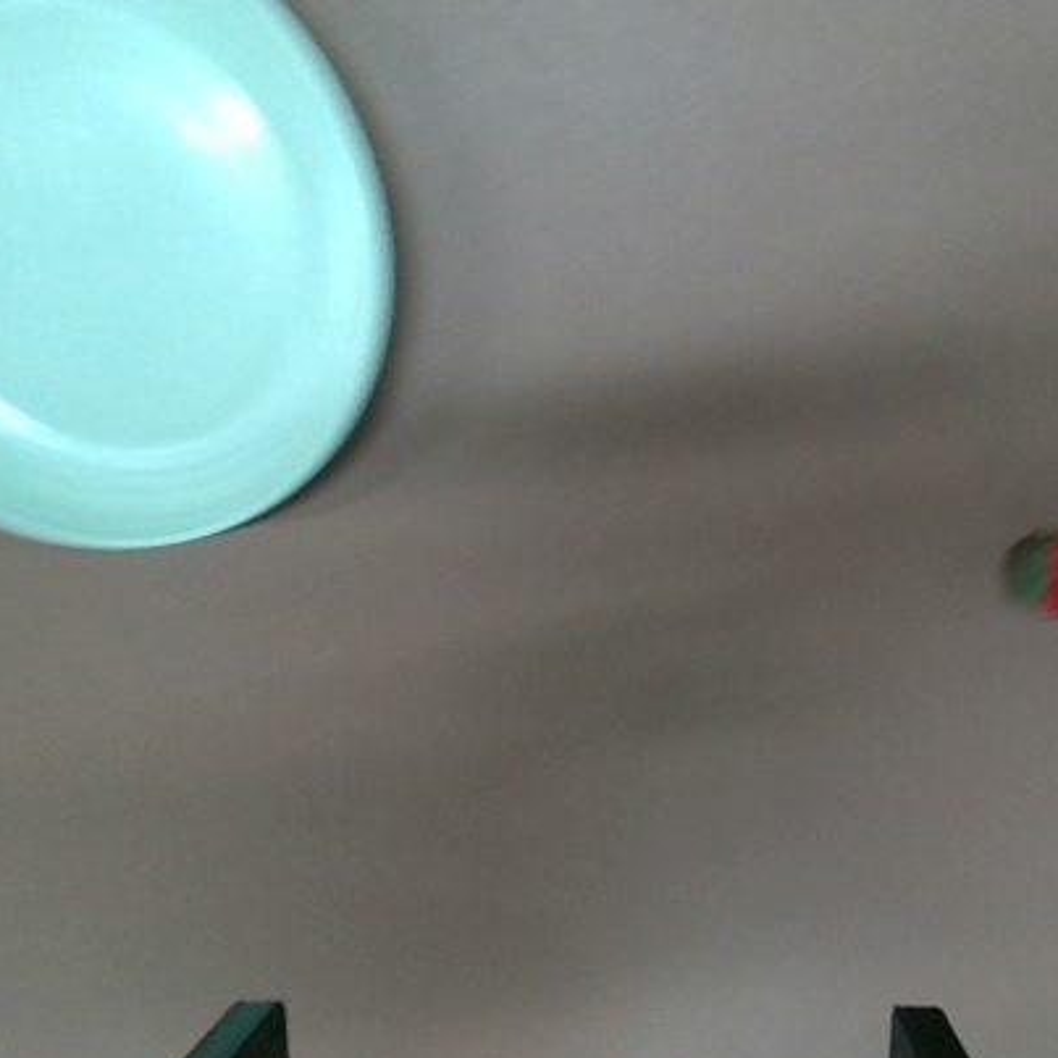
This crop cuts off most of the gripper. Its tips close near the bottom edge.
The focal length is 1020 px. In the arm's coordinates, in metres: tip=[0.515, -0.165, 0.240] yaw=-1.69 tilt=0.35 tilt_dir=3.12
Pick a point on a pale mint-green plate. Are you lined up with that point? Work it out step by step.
Pale mint-green plate: at (103, 229)
Where the gripper would land: (602, 537)
Error right in the image ≈ -0.160 m
Error up in the image ≈ 0.113 m
Image right, in the arm's axes = (cos(yaw), sin(yaw)) = (cos(-1.69), sin(-1.69)) = (-0.119, -0.993)
Image up, in the arm's axes = (-sin(yaw), cos(yaw)) = (0.993, -0.119)
Move = error right × image right + error up × image up = -0.160 × (-0.119, -0.993) + 0.113 × (0.993, -0.119) = (0.131, 0.145) m
Goal = tip + move = (0.515, -0.165) + (0.131, 0.145) = (0.646, -0.020) m
Distance to move = √(0.131² + 0.145²) = 0.195 m
Lined up (within 0.02 m)? 0.195 ≥ 0.02, so no
